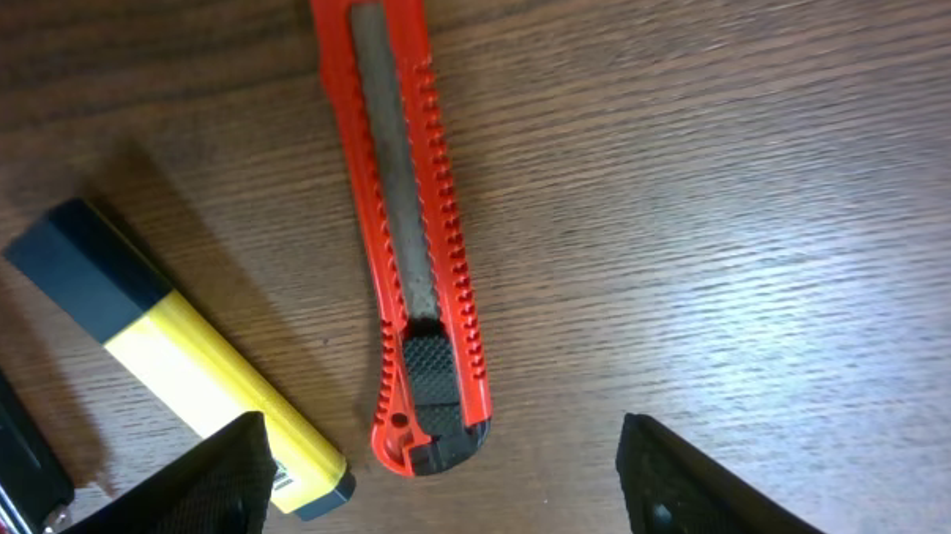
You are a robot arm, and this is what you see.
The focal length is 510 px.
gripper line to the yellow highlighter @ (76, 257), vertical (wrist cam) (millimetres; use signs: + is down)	-17
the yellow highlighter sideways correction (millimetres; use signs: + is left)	93
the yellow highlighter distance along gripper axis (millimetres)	42
